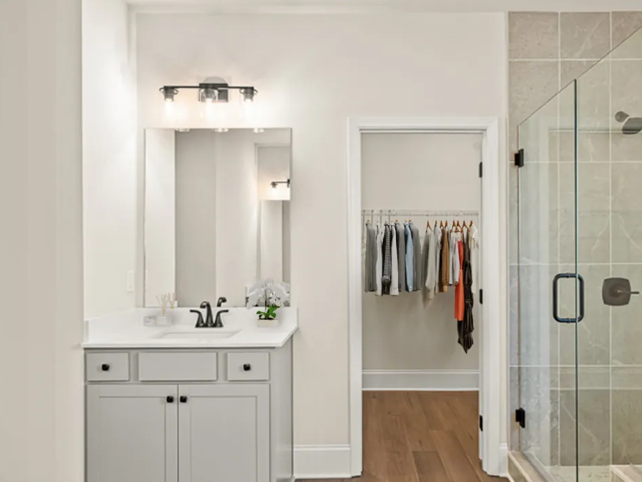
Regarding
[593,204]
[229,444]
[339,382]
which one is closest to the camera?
[593,204]

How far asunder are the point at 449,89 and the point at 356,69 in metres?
0.55

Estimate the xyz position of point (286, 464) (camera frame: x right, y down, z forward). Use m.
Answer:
(-0.18, 1.18, 3.34)

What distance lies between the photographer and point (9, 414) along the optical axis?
10.0ft

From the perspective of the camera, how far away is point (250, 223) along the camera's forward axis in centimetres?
371

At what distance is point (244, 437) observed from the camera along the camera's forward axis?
2.99 m

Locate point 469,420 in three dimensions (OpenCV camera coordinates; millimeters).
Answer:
(1148, 1381, 4831)

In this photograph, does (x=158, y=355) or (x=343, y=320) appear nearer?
(x=158, y=355)

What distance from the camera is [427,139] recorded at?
230 inches

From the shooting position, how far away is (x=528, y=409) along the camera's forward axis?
341 centimetres

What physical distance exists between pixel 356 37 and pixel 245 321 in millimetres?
1759

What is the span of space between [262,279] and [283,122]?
921 millimetres

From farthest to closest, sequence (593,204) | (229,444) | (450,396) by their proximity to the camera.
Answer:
(450,396) > (229,444) > (593,204)

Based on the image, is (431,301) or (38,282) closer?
(38,282)

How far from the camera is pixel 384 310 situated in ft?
19.4

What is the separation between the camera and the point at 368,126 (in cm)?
371

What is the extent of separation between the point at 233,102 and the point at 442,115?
1.21 metres

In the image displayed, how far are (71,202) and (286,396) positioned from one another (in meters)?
1.46

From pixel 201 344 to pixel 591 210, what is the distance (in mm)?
1827

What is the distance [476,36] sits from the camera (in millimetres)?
3680

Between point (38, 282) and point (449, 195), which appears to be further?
point (449, 195)

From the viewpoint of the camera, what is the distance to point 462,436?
439 centimetres

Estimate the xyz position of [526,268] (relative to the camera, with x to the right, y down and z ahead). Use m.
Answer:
(1.13, 0.15, 3.44)
